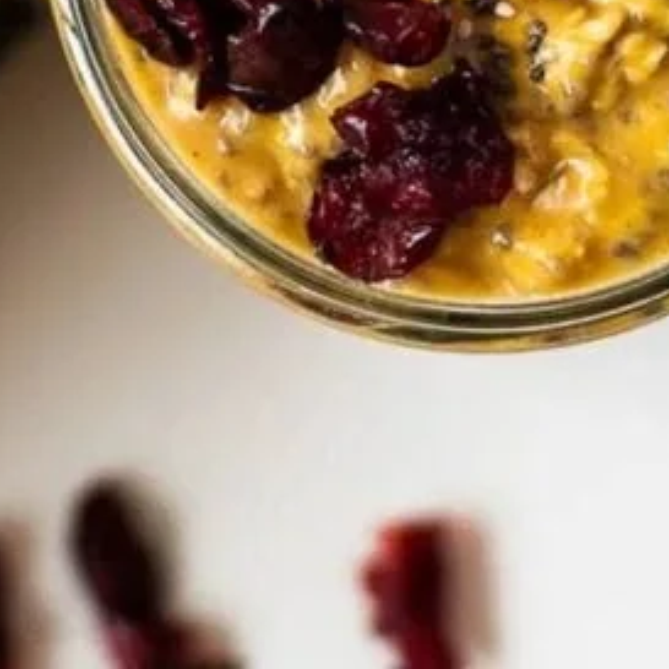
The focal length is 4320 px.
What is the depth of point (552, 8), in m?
0.403
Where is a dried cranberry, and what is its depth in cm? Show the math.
Pixel: (408, 172)
Opposite edges: (327, 263), (486, 89)
Span in the image = √((486 - 327)² + (263 - 89)²) = 236 px
Physical span ≈ 2.2 cm
Depth = focal length · physical span / span in the image = 4320 · 2.2 / 236 = 40.3 cm
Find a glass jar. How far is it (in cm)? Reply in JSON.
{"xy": [300, 268], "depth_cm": 41.1}
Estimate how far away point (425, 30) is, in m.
0.399
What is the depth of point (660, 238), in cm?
40.8
